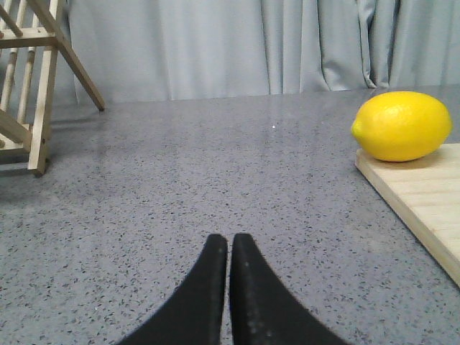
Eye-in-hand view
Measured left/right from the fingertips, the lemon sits 148 millimeters to the right.
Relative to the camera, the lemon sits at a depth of 305 millimeters.
